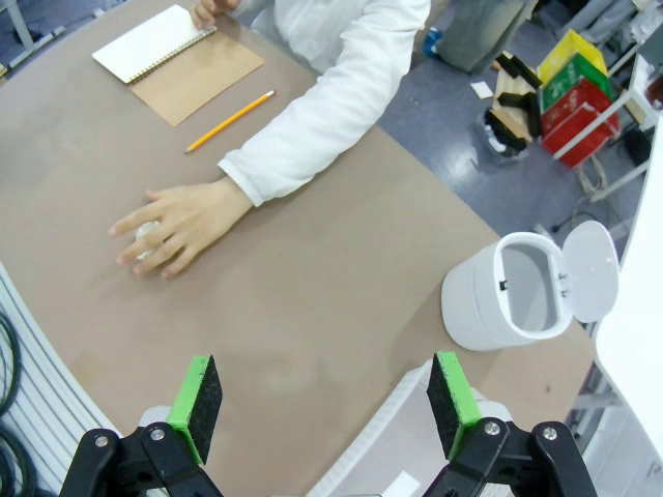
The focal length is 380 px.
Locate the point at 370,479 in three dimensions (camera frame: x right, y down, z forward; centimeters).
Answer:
(4.9, 28.4, 42.9)

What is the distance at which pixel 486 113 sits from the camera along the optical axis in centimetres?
176.9

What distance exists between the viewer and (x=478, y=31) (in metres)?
1.611

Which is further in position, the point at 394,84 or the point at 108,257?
the point at 394,84

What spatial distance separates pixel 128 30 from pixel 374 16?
0.486 meters

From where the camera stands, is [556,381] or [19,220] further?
[556,381]

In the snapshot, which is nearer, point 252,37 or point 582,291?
point 582,291

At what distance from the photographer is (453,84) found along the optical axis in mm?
1907

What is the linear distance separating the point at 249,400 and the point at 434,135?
5.420 feet

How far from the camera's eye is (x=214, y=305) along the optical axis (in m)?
0.462

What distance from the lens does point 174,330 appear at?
0.442 meters

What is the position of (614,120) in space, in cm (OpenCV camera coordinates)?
(153.5, -75.8, 153.8)

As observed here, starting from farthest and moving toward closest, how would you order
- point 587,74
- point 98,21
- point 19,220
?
point 587,74
point 98,21
point 19,220

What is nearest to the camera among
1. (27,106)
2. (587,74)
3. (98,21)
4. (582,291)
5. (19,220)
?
(582,291)

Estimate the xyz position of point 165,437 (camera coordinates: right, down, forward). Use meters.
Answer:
(-0.045, 0.047, 0.086)

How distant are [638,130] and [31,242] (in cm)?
342.4

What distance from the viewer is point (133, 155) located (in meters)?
0.499

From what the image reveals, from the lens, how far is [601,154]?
2059mm

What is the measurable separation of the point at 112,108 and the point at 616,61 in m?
3.757

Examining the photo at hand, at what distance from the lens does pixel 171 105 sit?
536 mm

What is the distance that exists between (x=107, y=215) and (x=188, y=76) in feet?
0.912

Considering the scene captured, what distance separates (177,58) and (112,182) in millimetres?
265

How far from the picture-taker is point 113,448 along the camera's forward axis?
8.0 cm
